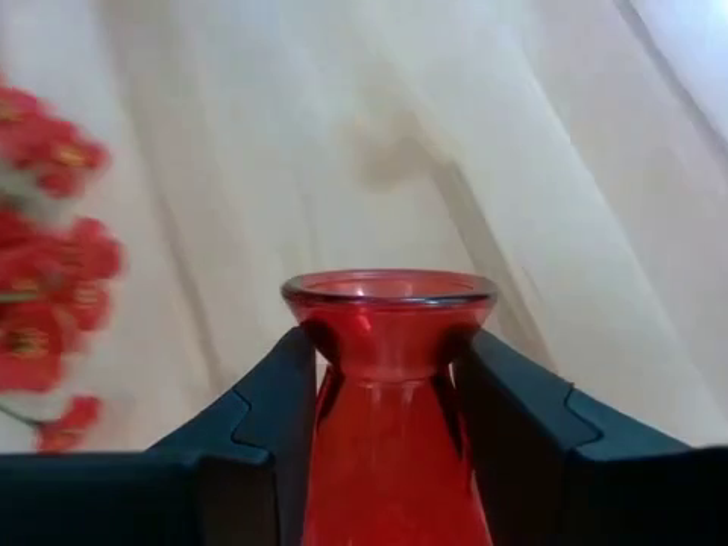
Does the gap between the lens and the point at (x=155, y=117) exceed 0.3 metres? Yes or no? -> no
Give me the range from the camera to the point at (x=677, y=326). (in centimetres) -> ~17.3 centimetres
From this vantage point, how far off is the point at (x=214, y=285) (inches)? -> ~7.6 inches
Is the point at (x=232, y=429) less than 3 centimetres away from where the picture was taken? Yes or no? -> no
